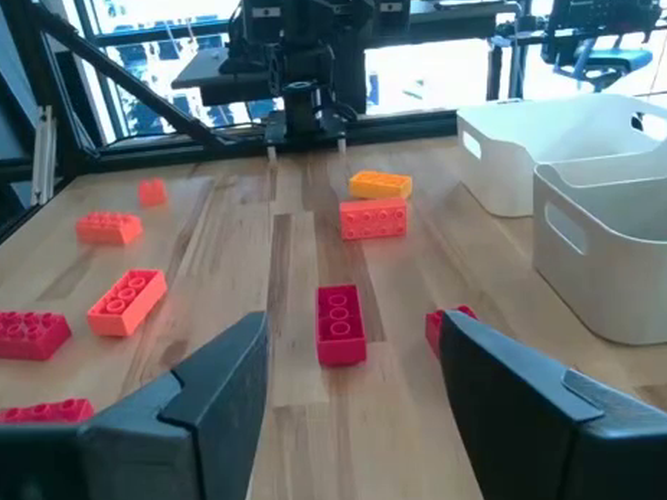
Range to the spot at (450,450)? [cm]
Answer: 25.0 centimeters
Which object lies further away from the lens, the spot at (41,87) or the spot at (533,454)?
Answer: the spot at (41,87)
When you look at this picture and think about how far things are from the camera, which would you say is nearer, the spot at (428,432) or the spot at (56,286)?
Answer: the spot at (428,432)
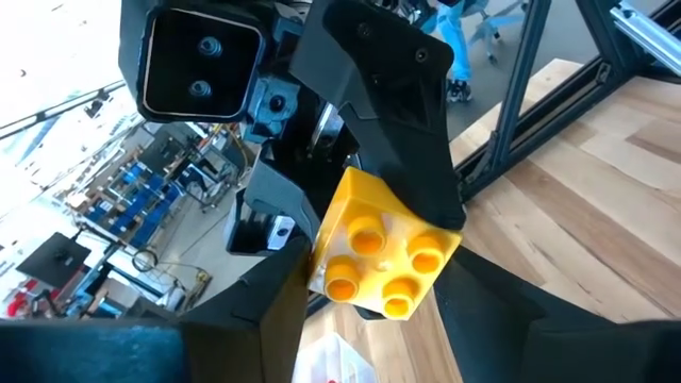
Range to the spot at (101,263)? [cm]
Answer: 443.3 centimeters
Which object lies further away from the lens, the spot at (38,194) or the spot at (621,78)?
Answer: the spot at (38,194)
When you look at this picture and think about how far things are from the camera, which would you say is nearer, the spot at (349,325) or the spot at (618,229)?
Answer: the spot at (618,229)
